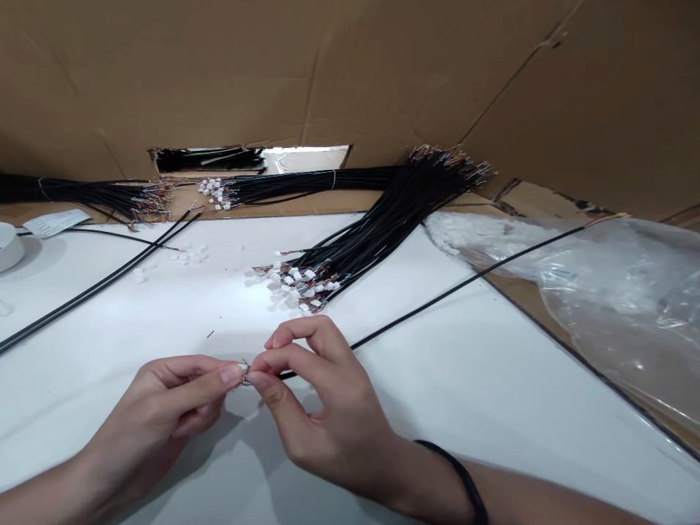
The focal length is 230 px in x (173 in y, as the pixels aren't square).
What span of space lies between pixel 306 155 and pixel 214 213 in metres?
0.417

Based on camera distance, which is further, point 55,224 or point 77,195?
point 77,195

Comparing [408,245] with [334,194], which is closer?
[408,245]

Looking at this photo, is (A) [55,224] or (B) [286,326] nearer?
(B) [286,326]

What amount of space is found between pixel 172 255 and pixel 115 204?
0.613 ft

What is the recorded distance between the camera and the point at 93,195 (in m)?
0.261

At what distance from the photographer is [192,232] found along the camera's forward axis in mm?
306

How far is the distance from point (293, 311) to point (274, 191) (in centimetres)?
30.4

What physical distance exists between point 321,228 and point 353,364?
302mm

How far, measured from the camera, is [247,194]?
15.23 inches

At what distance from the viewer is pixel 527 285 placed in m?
0.412

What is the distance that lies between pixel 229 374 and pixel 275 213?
34.6 centimetres

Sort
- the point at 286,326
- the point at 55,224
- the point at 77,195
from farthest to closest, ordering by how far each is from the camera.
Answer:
the point at 77,195
the point at 55,224
the point at 286,326

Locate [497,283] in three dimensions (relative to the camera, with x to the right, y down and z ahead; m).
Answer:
(0.174, 0.036, 0.403)

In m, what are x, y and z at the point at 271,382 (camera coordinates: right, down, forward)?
(-0.047, 0.102, 0.141)

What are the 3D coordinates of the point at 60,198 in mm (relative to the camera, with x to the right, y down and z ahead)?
(-485, -155, 246)

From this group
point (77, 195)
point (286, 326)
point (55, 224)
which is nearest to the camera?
point (286, 326)

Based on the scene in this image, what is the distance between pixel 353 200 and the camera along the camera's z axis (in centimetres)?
49.3

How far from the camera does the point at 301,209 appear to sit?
0.429 meters

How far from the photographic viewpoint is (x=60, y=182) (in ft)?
0.766

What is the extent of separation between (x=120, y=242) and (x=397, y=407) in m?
0.417

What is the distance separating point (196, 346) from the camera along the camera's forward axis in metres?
0.195

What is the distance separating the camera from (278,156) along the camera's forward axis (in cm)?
59.1
